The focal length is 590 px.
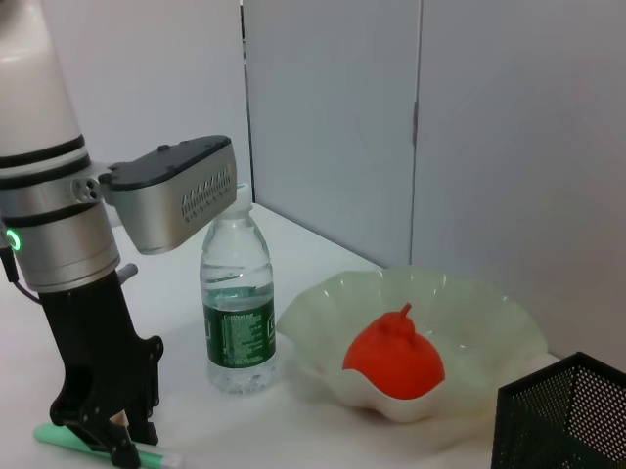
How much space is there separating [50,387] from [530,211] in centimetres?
45.5

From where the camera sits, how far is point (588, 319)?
51.9cm

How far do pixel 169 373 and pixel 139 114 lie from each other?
0.48 meters

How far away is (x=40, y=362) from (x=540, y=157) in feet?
1.62

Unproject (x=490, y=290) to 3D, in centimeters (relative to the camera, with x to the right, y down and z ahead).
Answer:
(16.0, 5.1, 55.8)

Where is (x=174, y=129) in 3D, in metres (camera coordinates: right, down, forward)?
(-0.225, -0.166, 0.924)

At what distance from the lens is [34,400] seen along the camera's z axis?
50.4cm

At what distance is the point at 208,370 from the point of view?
1.698 feet

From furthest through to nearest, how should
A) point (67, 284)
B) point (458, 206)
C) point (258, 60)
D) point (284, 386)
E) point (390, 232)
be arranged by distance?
point (258, 60), point (390, 232), point (458, 206), point (284, 386), point (67, 284)

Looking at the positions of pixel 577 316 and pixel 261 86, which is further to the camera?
pixel 261 86

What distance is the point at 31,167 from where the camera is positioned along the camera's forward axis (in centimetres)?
32.5

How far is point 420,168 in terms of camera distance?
0.66m

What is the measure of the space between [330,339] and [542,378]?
242 mm

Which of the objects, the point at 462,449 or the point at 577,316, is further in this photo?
the point at 577,316

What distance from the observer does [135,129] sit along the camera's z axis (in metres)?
0.89

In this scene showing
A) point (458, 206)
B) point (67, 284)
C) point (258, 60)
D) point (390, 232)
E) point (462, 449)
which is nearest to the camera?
point (67, 284)

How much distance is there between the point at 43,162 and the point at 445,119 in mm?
406

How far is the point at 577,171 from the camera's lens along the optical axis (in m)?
0.50

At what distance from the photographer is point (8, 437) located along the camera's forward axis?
0.46 meters

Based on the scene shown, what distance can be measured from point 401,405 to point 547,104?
28.2 cm

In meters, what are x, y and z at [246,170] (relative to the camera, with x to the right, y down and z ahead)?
(-0.124, -0.112, 1.013)

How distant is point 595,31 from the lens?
0.46m

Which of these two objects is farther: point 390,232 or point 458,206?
point 390,232
